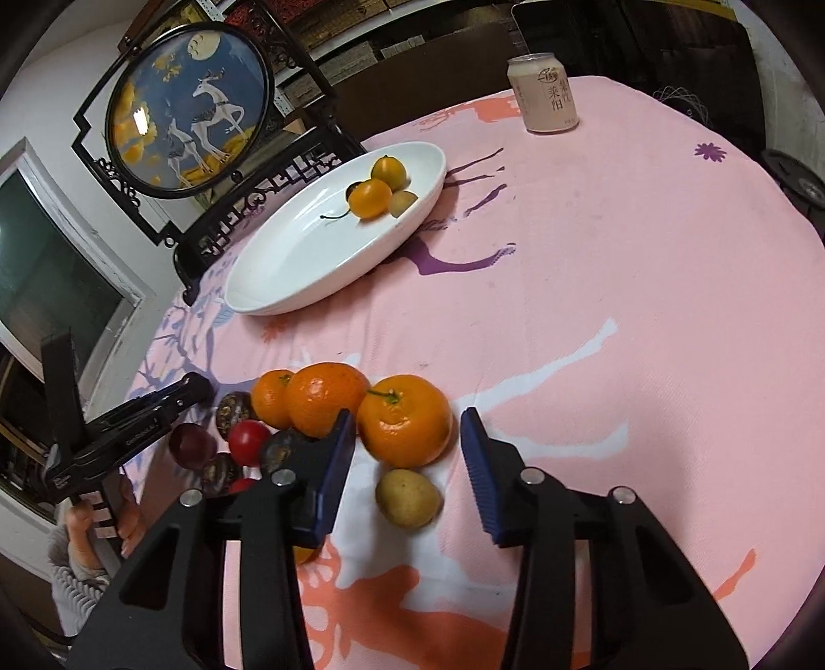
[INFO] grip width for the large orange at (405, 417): 4 centimeters
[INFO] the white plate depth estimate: 31 centimeters
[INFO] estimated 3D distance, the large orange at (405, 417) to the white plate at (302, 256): 25 centimeters
